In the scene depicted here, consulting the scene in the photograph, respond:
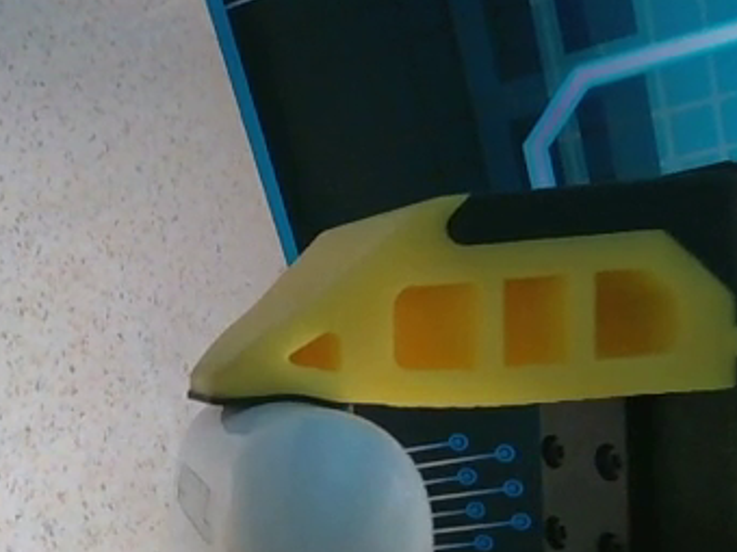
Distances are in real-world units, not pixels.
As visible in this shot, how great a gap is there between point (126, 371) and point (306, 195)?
361 millimetres

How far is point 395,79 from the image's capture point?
2.352ft

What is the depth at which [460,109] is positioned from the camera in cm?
71.5

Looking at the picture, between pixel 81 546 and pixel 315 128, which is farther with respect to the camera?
pixel 315 128

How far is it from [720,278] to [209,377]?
2.45 inches

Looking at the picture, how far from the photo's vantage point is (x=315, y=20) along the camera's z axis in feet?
2.345

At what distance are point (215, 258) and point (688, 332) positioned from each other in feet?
1.576

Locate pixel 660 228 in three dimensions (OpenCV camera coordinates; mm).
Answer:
(33, -5, 104)

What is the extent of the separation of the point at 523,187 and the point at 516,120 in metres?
0.054

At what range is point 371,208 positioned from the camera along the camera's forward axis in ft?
2.453

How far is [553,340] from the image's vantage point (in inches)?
4.09

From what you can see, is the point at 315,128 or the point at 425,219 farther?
the point at 315,128

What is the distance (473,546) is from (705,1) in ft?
1.640

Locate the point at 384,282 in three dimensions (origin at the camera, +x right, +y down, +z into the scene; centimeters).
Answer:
(0.2, 0.1, 10.1)

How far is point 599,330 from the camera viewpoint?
0.106 metres

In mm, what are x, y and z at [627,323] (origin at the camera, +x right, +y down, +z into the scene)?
(31, 6, 107)

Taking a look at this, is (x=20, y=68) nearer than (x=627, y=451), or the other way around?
(x=627, y=451)

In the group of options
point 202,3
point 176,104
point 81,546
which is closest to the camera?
point 81,546

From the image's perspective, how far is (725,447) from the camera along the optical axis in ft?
0.437

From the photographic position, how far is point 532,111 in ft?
2.321

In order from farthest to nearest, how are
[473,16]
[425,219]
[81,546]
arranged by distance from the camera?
[473,16], [81,546], [425,219]

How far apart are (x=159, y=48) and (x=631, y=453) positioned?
477mm

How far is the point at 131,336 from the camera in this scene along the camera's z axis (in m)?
0.432
